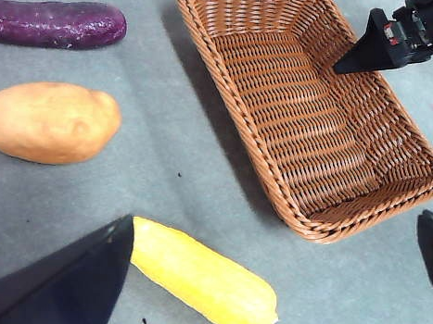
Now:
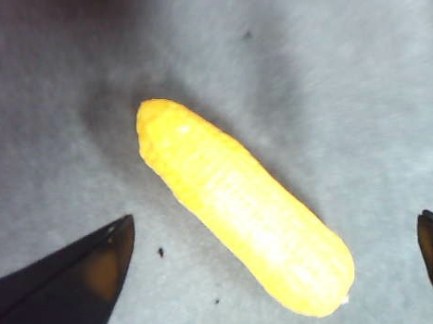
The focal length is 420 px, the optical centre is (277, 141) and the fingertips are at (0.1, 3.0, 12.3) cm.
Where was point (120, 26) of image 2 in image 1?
[99, 184]
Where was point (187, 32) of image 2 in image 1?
[140, 181]
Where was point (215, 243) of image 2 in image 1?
[181, 309]
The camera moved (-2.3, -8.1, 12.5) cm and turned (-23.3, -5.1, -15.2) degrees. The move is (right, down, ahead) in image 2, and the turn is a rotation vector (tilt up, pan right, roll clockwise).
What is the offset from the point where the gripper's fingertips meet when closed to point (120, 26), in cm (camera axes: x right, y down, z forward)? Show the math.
In image 1: (99, 184)
Lens distortion: small
Corrected for the turn = (99, 184) rotated by (23.3, 5.1, 15.2) degrees = (150, -34)
Shift in y = -34 − 26 = -60 px
Pixels from centre = -34 − 141 = -175 px
Depth = (focal length × move down − pixels from centre × move ahead) ÷ shift = (420 × (-8.1) − (-175) × 12.5) ÷ (-60) = (-3402 − (-2187.5)) ÷ (-60) = -1214.5 ÷ (-60) = 20.2 cm
Right of the camera = (x − centre x) × depth ÷ focal length = (120 − 277) × 20.2 ÷ 420 = -7.6 cm
Down from the camera = (y − centre y) × depth ÷ focal length = (26 − 141) × 20.2 ÷ 420 = -5.5 cm
Offset = (right, down, depth) − fingertips = (-7.6, -5.5, 20.2) − (0.1, 3.0, 12.3) = (-7.7, -8.5, 7.9) cm
Would the fingertips close on that exact spot? no
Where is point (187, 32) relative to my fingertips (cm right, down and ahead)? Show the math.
In image 1: (140, 181)
Lens distortion: small
Corrected for the turn = (140, 181) rotated by (23.3, 5.1, 15.2) degrees = (191, -26)
Shift in y = -26 − 32 = -58 px
Pixels from centre = -26 − 141 = -167 px
Depth = (focal length × move down − pixels from centre × move ahead) ÷ shift = (420 × (-8.1) − (-167) × 12.5) ÷ (-58) = (-3402 − (-2087.5)) ÷ (-58) = -1314.5 ÷ (-58) = 22.7 cm
Right of the camera = (x − centre x) × depth ÷ focal length = (187 − 277) × 22.7 ÷ 420 = -4.9 cm
Down from the camera = (y − centre y) × depth ÷ focal length = (32 − 141) × 22.7 ÷ 420 = -5.9 cm
Offset = (right, down, depth) − fingertips = (-4.9, -5.9, 22.7) − (0.1, 3.0, 12.3) = (-5.0, -8.9, 10.4) cm
Would the fingertips close on that exact spot? no
